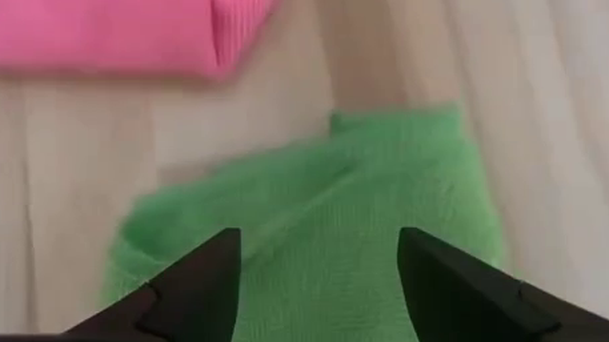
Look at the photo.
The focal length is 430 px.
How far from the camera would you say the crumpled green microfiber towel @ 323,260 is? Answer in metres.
roughly 0.14 m

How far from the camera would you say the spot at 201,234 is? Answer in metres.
roughly 0.14 m

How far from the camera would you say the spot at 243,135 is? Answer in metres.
roughly 0.15 m

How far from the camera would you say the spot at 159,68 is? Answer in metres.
roughly 0.14 m

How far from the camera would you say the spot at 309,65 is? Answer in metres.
roughly 0.16 m

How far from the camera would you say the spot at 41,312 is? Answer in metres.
roughly 0.14 m

